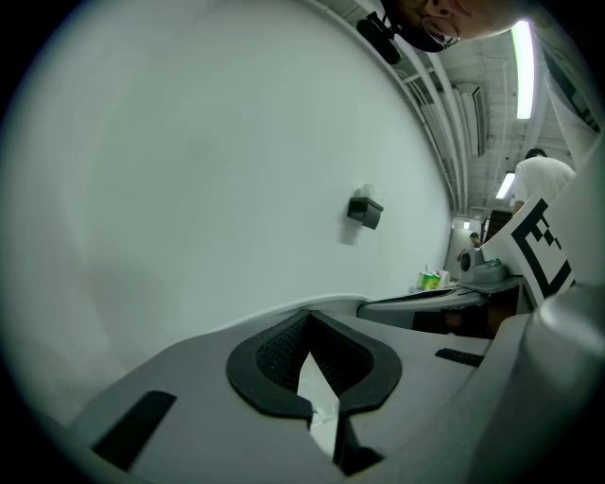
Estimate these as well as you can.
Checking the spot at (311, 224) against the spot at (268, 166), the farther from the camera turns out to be the spot at (311, 224).
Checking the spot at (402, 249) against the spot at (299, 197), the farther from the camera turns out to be the spot at (402, 249).
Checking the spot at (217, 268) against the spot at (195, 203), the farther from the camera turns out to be the spot at (217, 268).
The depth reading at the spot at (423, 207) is fifty-four inches.
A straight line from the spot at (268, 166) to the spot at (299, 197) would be six inches long.
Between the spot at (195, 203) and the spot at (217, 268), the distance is nine inches.
